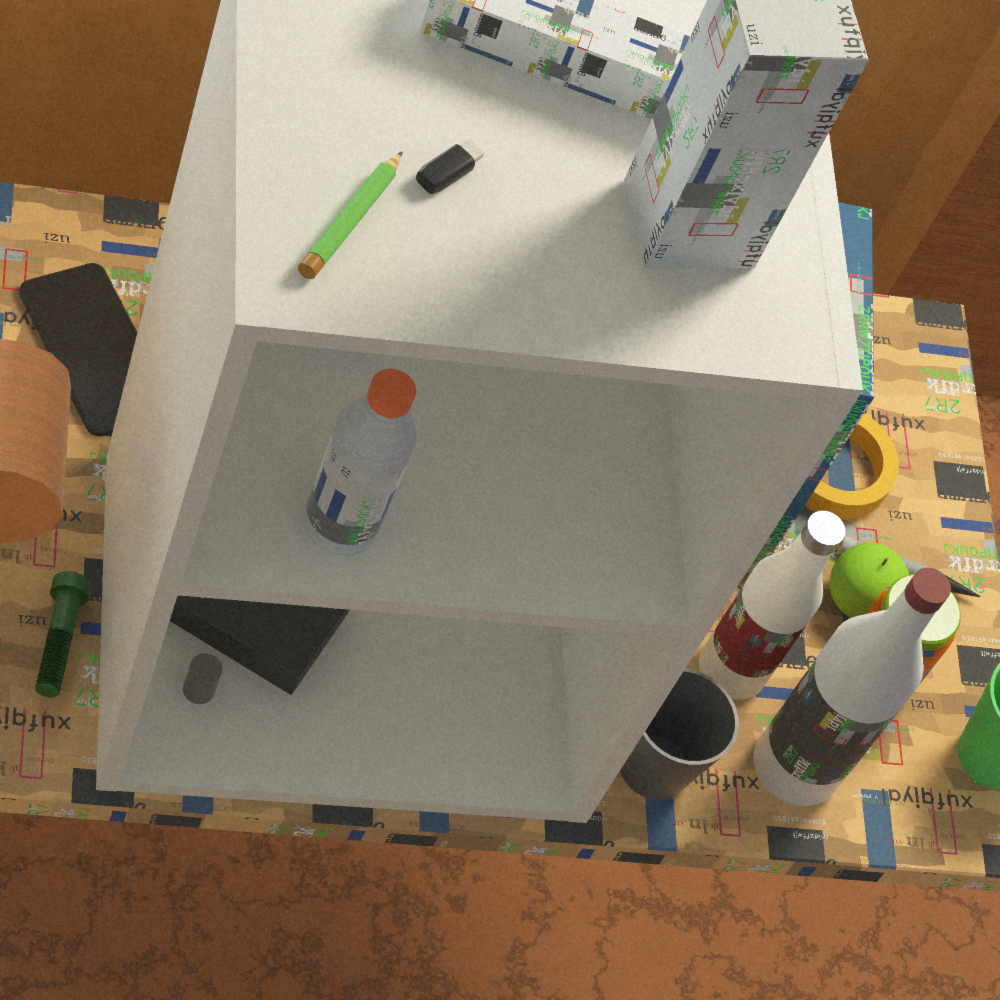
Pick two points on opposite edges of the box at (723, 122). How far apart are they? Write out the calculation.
Actual span ≈ 10.0 cm
Opposite edges: (663, 94), (811, 163)
Span in the image = sqrt((811 - 663)^2 + (163 - 94)^2) = 163 px
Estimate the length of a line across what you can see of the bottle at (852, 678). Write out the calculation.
Actual span ≈ 7.4 cm
Opposite edges: (819, 654), (896, 712)
Span in the image = sqrt((896 - 819)^2 + (712 - 654)^2) = 96 px
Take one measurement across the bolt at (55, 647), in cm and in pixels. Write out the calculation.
Actual span ≈ 10.4 cm
Opposite edges: (44, 695), (74, 572)
Span in the image = sqrt((74 - 44)^2 + (695 - 572)^2) = 127 px
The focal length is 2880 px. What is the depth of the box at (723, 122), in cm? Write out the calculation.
Depth = focal length * actual span / span in the image = 2880 * 10.0 / 163 = 176.7 cm
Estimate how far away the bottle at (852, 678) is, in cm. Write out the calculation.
Depth = focal length * actual span / span in the image = 2880 * 7.4 / 96 = 222.0 cm
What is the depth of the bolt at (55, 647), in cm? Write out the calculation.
Depth = focal length * actual span / span in the image = 2880 * 10.4 / 127 = 235.8 cm
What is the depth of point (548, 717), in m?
2.316
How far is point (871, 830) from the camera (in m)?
2.354
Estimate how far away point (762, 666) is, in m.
2.339
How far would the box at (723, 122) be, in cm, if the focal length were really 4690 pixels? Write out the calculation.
Depth = focal length * actual span / span in the image = 4690 * 10.0 / 163 = 287.7 cm
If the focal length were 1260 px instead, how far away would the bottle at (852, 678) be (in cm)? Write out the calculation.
Depth = focal length * actual span / span in the image = 1260 * 7.4 / 96 = 97.1 cm
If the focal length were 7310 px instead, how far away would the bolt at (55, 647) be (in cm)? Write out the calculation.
Depth = focal length * actual span / span in the image = 7310 * 10.4 / 127 = 598.6 cm
